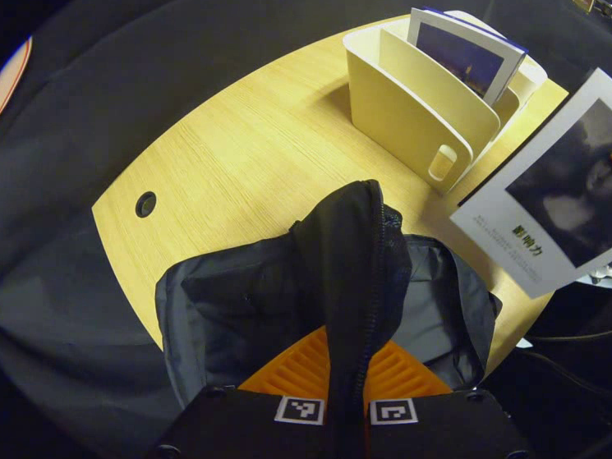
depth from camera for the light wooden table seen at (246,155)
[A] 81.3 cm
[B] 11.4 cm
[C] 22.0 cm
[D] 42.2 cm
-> [D]
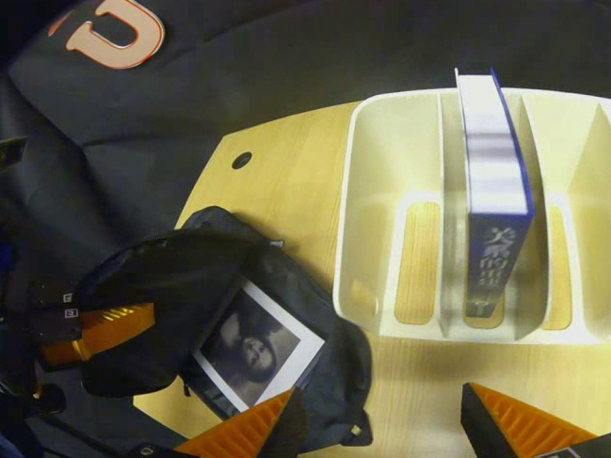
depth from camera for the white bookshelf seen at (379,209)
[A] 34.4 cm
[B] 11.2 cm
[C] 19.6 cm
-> [A]
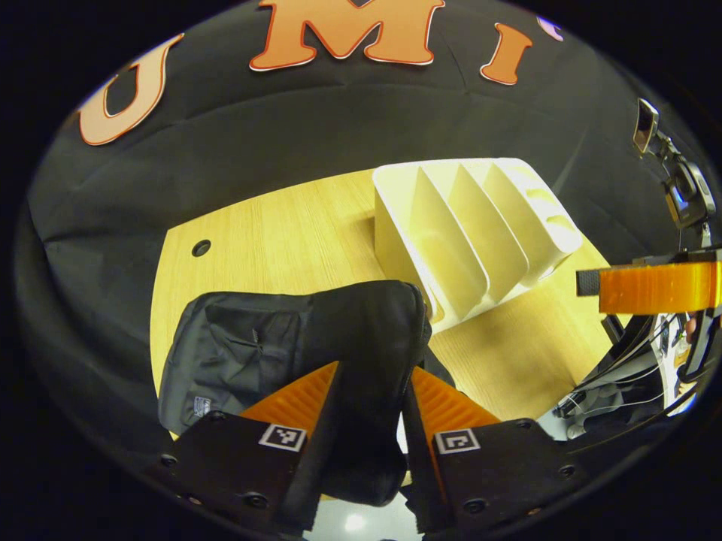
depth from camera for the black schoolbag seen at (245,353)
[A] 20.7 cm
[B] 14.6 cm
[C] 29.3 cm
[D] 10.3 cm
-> [C]
